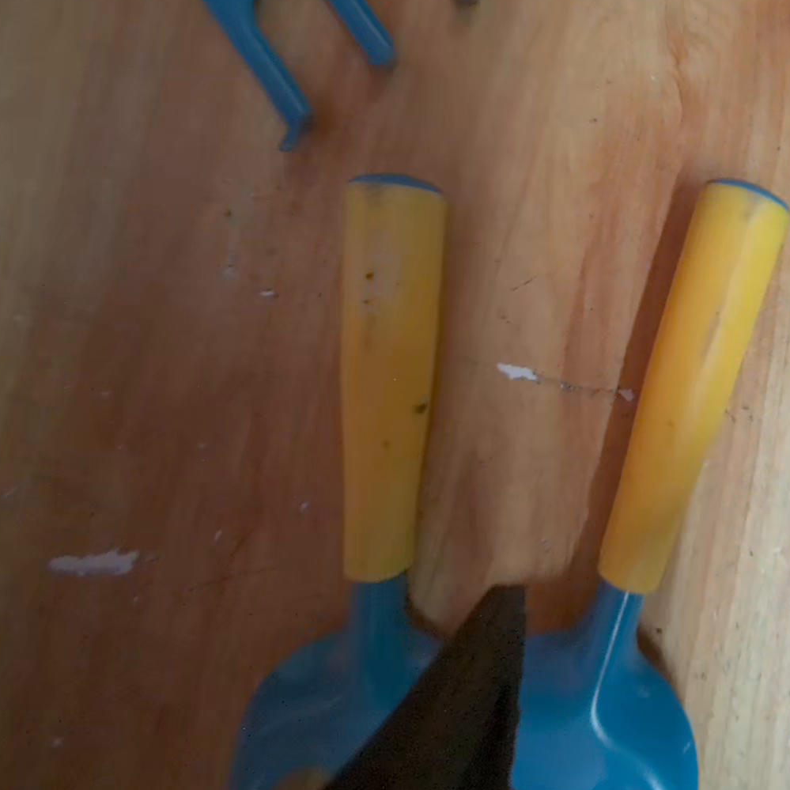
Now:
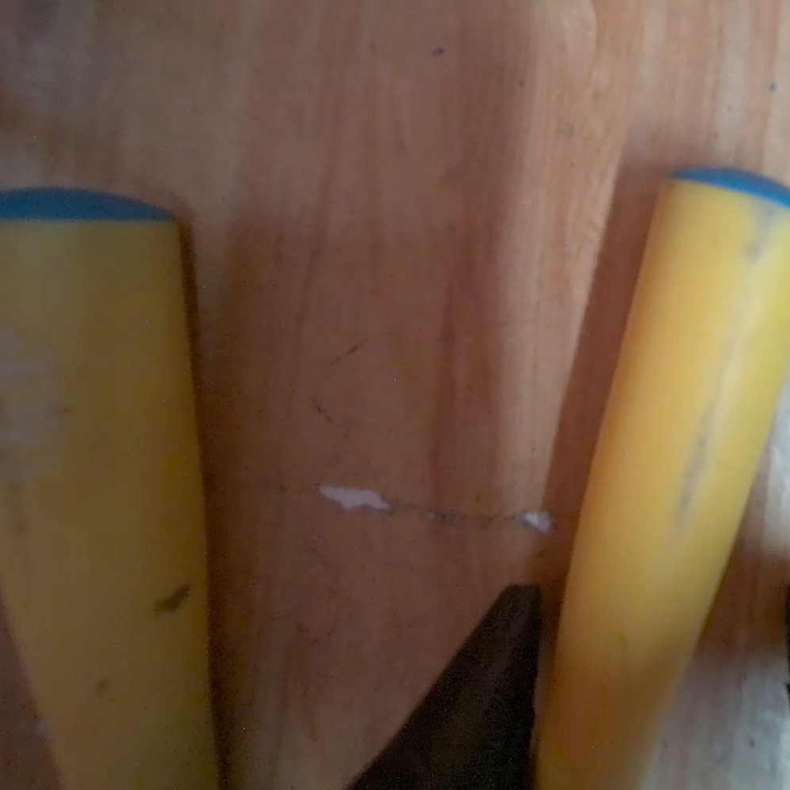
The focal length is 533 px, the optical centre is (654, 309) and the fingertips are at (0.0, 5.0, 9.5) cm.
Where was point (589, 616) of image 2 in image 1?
[650, 417]
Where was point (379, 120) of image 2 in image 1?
[556, 154]
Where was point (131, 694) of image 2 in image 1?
[397, 454]
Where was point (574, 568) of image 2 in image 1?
[642, 395]
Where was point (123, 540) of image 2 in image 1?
[410, 364]
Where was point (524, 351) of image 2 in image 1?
[626, 289]
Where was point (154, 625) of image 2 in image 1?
[412, 420]
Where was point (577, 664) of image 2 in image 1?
[640, 447]
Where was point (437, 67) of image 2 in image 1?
[592, 128]
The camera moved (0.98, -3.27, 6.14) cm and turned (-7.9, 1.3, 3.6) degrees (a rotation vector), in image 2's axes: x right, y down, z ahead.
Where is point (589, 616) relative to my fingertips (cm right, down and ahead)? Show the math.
In image 1: (650, 417)
Lens distortion: small
With the camera's turn undone = (650, 417) rotated by (7.9, -1.3, -3.6) degrees = (642, 343)
Disparity in y = 343 − 616 = -273 px
Pixels from centre = 343 − 309 = 34 px
Depth = (focal length × move down − pixels from centre × move ahead) ÷ disparity = (533 × (-3.27) − 34 × 6.14) ÷ (-273) = (-1742.91 − 208.76) ÷ (-273) = -1951.67 ÷ (-273) = 7.1 cm
Right of the camera ≈ -0.9 cm
Down from the camera ≈ 3.9 cm
Offset = (right, down, depth) − fingertips = (-0.9, 3.9, 7.1) − (0.0, 5.0, 9.5) = (-0.9, -1.1, -2.4) cm
Would closing now pinch that exact spot? no
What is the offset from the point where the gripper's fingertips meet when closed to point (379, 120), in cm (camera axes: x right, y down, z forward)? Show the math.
In image 1: (556, 154)
Lens distortion: small
With the camera's turn undone = (556, 154) rotated by (7.9, -1.3, -3.6) degrees = (526, 77)
Disparity in x = 526 − 379 = 147 px
Pixels from centre = 526 − 654 = -128 px
Depth = (focal length × move right − pixels from centre × move ahead) ÷ disparity = (533 × 0.98 − (-128) × 6.14) ÷ 147 = (522.34 − (-785.92)) ÷ 147 = 1308.26 ÷ 147 = 8.9 cm
Right of the camera ≈ -4.6 cm
Down from the camera ≈ -3.0 cm
Offset = (right, down, depth) − fingertips = (-4.6, -3.0, 8.9) − (0.0, 5.0, 9.5) = (-4.6, -8.0, -0.6) cm
Would closing now pinch that exact spot? no
